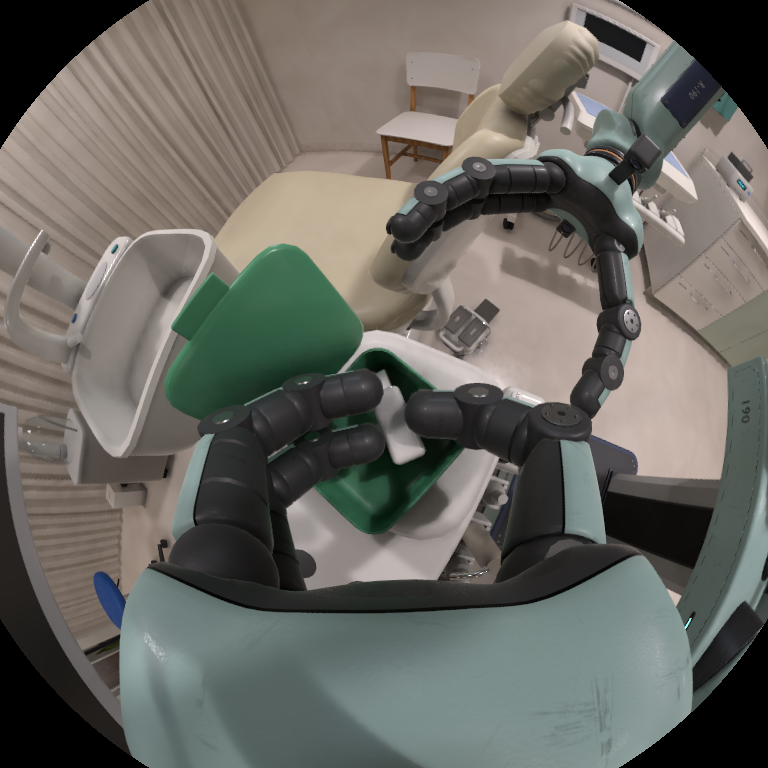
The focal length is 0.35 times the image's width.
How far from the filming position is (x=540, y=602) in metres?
0.024

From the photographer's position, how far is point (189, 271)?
0.332 metres

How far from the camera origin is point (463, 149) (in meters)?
0.230

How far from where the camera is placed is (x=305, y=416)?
109mm

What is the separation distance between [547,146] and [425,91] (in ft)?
2.593

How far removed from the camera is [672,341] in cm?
97.9

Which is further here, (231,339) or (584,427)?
(231,339)

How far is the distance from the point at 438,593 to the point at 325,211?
40.74 inches

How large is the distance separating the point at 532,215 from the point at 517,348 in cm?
92.6

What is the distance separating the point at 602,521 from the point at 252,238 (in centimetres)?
104.2

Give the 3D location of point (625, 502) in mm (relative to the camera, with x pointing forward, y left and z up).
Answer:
(552, -757, -372)

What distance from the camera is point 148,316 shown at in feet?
1.101

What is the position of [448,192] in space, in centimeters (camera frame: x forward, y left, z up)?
(13.5, -4.0, 11.8)

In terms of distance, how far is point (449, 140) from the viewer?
0.903 m

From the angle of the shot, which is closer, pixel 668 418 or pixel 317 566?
pixel 317 566

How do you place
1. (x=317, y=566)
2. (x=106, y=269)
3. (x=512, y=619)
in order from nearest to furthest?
(x=512, y=619)
(x=317, y=566)
(x=106, y=269)

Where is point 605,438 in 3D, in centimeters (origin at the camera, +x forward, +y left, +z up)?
(95.1, -103.1, -25.4)

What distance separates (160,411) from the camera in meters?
0.201

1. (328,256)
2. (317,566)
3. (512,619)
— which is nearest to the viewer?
(512,619)

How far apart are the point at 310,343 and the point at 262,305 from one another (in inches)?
1.38

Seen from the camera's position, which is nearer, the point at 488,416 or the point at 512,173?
the point at 488,416

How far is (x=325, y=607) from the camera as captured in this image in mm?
25

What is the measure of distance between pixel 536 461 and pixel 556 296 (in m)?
1.409
